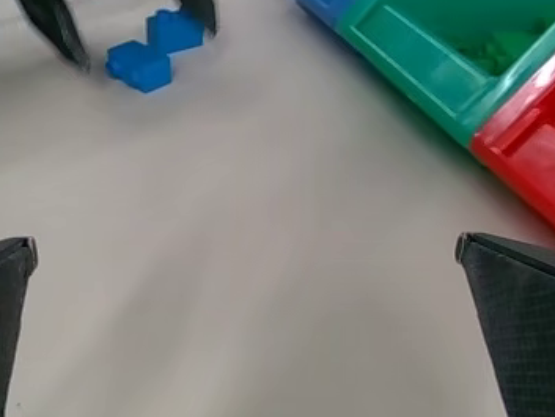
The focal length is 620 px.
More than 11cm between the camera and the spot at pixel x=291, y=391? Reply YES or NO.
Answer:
YES
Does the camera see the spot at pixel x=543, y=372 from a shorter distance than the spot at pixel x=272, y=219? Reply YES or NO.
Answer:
YES
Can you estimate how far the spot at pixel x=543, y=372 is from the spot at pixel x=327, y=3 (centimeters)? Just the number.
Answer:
29.7
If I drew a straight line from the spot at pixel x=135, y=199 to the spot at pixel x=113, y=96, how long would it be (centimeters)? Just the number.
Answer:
8.5
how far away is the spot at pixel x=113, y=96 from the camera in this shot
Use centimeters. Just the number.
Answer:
31.5
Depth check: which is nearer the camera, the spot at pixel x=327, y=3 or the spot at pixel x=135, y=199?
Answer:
spot at pixel x=135, y=199
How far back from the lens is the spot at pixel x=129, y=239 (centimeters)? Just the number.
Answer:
23.5
